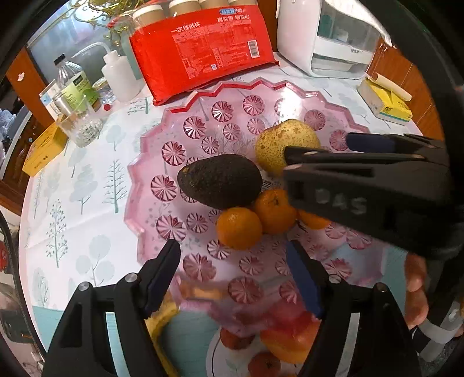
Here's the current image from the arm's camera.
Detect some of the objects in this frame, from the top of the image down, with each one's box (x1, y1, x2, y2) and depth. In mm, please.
1. pink plastic fruit tray: [125, 78, 383, 335]; 132 mm
2. dark avocado: [177, 154, 262, 209]; 154 mm
3. yellow banana: [145, 301, 179, 377]; 128 mm

